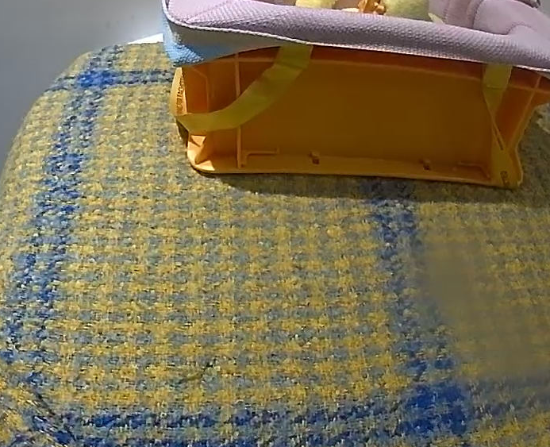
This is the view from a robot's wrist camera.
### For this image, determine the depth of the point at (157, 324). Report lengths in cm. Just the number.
29.1

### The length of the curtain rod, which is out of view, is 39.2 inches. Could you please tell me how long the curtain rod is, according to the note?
39.2 inches

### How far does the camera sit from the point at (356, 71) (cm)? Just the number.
33.0

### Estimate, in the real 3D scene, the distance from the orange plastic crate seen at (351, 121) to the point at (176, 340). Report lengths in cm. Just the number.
20.6

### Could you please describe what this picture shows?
An orange container with pale purple fabric at its top and yellow straps sits on a yellow, grey and blue checked woven surface.

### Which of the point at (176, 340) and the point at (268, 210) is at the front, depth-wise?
point at (176, 340)

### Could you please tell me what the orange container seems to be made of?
Plastic

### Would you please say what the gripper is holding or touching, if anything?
No gripper can be clearly seen in the photo, and nothing appears to be held.

